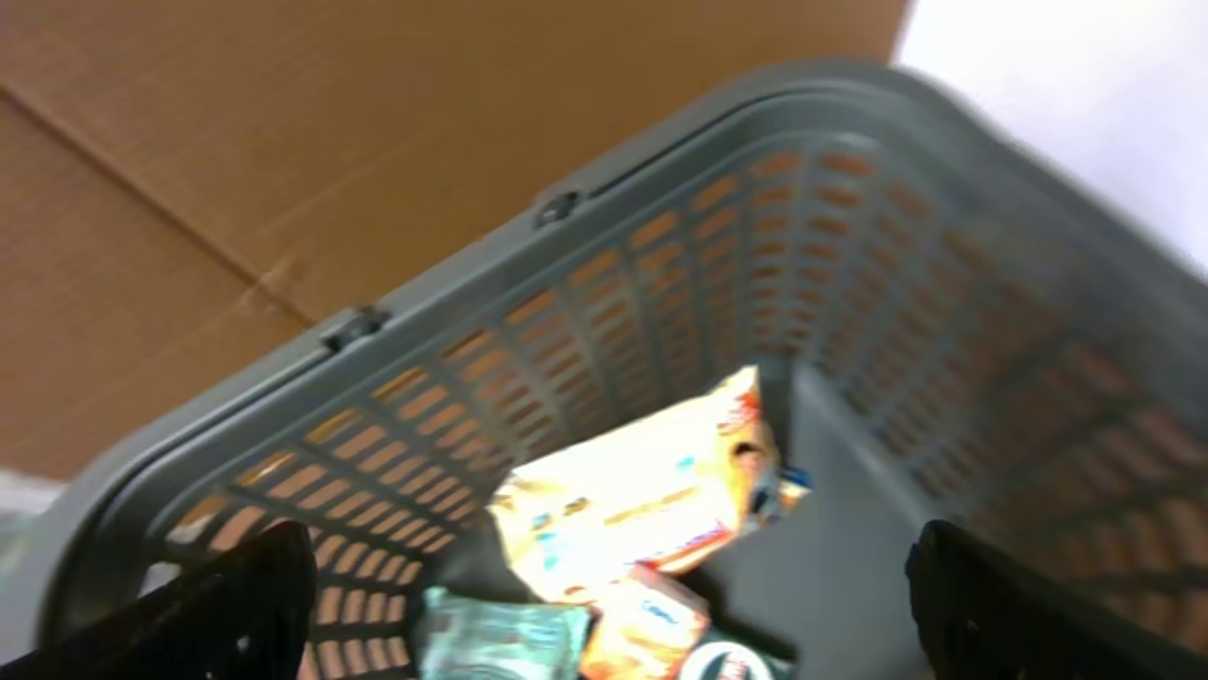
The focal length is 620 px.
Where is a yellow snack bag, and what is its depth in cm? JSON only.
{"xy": [635, 499], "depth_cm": 40.4}
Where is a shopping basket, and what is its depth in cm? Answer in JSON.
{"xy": [816, 235], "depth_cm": 35.0}
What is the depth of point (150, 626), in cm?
6.7
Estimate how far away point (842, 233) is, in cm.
33.7
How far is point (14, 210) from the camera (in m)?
0.33
